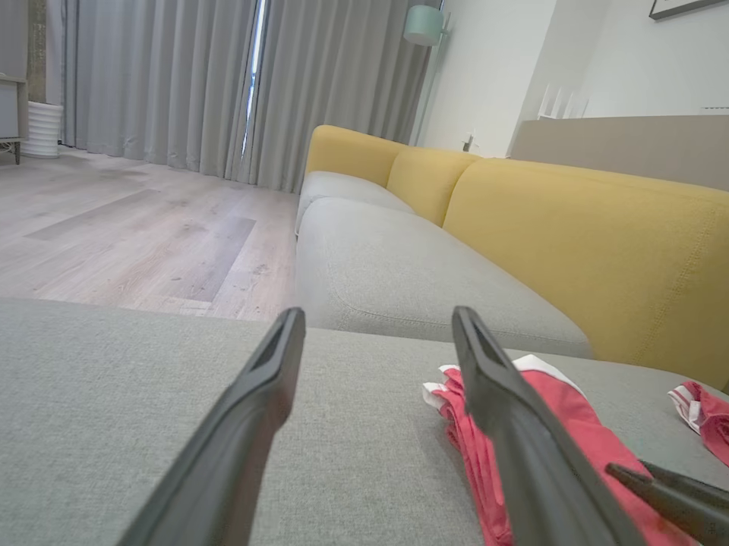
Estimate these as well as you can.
[request] Assess if the point at (683, 23) is at a larger distance from the camera than the point at (597, 451). Write 1 for yes and 0 for no.
[reply] 1
[request] Judging from the image, how far is the point at (226, 123) from the point at (597, 451)? Roughly is fine.
[reply] Approximately 365 cm
[request] What's the depth of the point at (653, 422) in this frame? Roughly is fine.
[reply] Approximately 37 cm
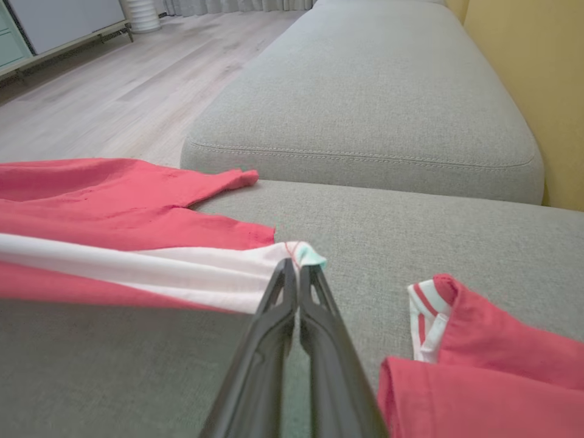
[request] Assess if the point at (583, 233) is at a larger distance from the camera than the point at (0, 64). Write 1 for yes and 0 for no.
[reply] 0
[request] Judging from the image, how far is the point at (533, 337) from the point at (205, 364)? Roughly is fine.
[reply] Approximately 17 cm
[request] What's the depth of the point at (19, 319) in this frame? Roughly is fine.
[reply] Approximately 19 cm
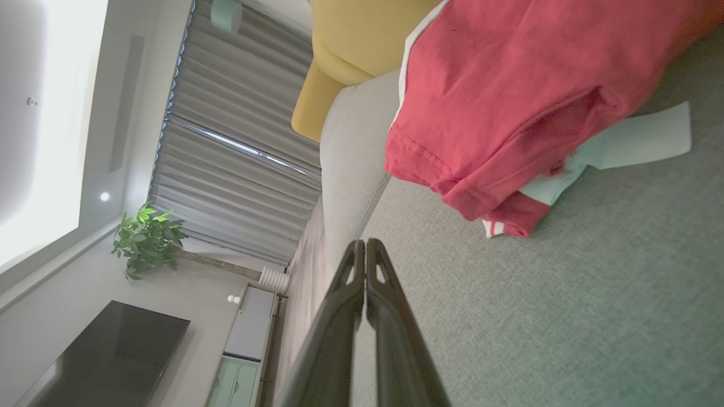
[request] Assess if the point at (647, 207) is at a larger distance from the camera than the point at (149, 226). Write 1 for yes and 0 for no.
[reply] 0
[request] Judging from the image, how far is the point at (268, 105) from the point at (138, 382)? Roughly is fine.
[reply] Approximately 298 cm
[request] What's the depth of the point at (268, 105) in this frame? Roughly is fine.
[reply] Approximately 333 cm
